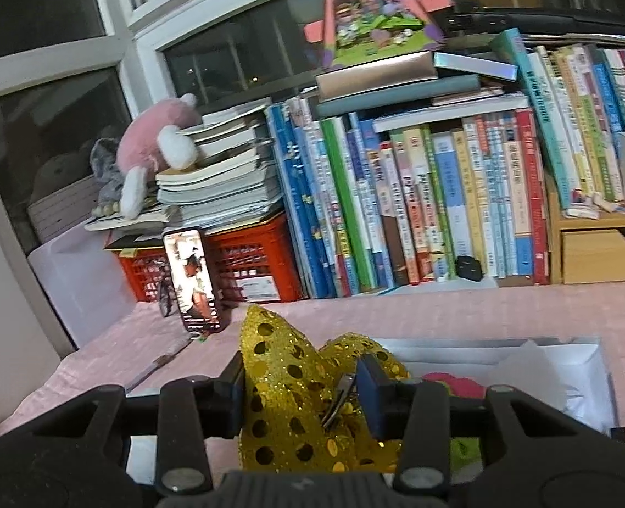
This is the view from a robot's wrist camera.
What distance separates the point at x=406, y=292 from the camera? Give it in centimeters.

About 57.6 cm.

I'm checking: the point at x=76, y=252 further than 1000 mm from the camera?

Nope.

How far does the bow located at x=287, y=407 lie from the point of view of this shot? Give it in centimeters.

About 12.0 cm.

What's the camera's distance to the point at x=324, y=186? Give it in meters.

About 0.550 m.

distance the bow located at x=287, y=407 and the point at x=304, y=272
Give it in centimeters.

About 49.4 cm.

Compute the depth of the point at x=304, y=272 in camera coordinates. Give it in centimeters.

About 61.3 cm.

